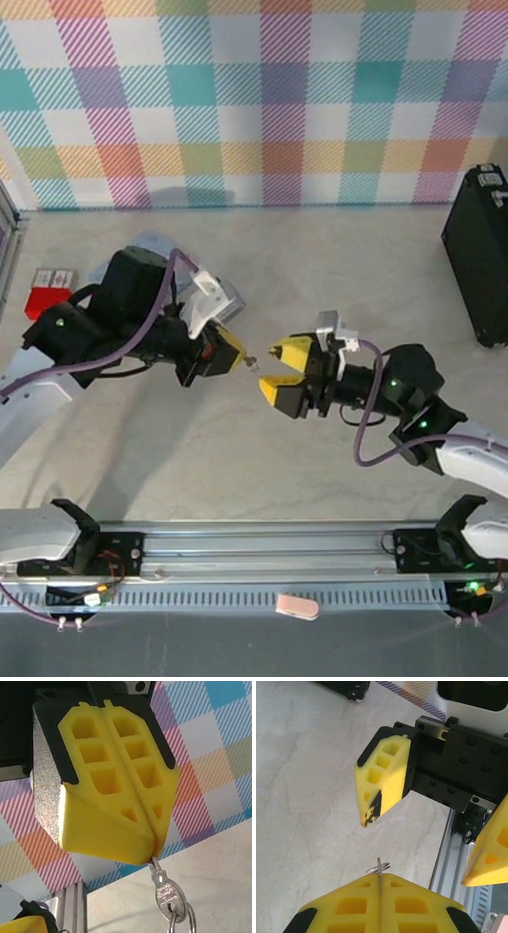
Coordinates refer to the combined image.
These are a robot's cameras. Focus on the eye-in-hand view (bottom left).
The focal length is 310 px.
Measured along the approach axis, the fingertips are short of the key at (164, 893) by 2.1 cm.
